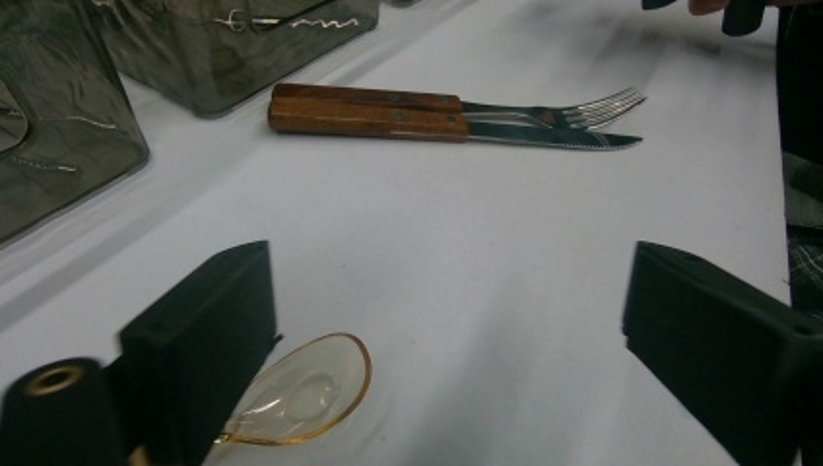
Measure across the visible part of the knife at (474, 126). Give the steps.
Physical span ≈ 20.3 cm
Endpoints: (270, 108), (638, 142)
Apparent span = √((638 - 270)² + (142 - 108)²) = 370 px
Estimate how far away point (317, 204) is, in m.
0.18
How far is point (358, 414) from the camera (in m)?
0.13
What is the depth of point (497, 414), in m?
0.14
